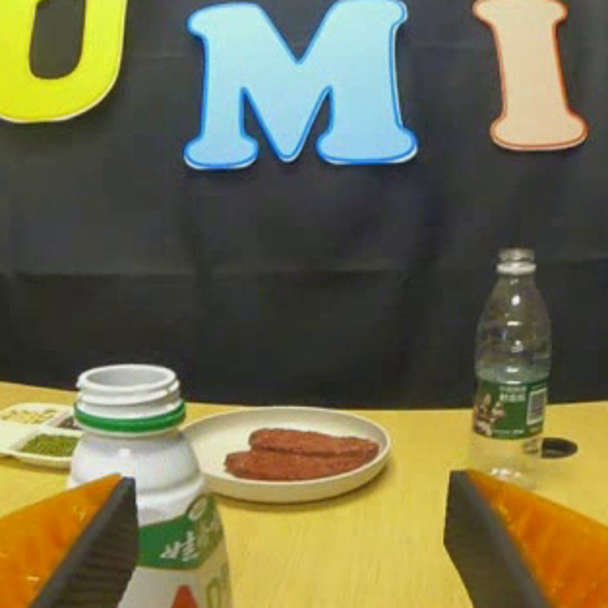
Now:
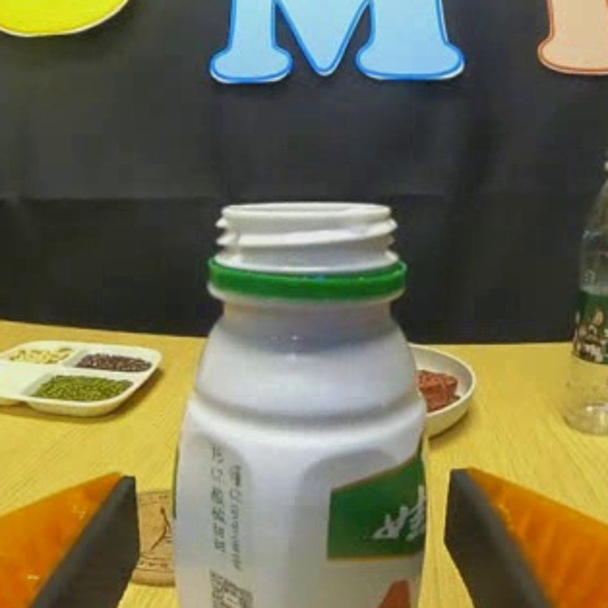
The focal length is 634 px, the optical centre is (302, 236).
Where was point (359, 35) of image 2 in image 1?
[319, 122]
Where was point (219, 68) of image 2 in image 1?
[192, 155]
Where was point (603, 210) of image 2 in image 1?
[492, 307]
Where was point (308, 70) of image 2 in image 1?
[273, 157]
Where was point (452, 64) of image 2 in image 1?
[405, 148]
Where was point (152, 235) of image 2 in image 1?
[131, 308]
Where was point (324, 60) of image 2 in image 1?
[287, 147]
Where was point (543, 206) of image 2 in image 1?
[492, 276]
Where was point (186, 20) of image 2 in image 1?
[163, 108]
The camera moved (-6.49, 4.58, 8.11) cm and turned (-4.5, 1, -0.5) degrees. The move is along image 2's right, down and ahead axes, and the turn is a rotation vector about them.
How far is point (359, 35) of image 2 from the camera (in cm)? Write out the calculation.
Same point in image 1: (319, 122)
Lens distortion: too large to triangulate
Depth by eye ~ 79.8 cm
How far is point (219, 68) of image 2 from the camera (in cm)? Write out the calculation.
Same point in image 1: (192, 155)
Lens distortion: too large to triangulate
Depth by eye ~ 80.7 cm
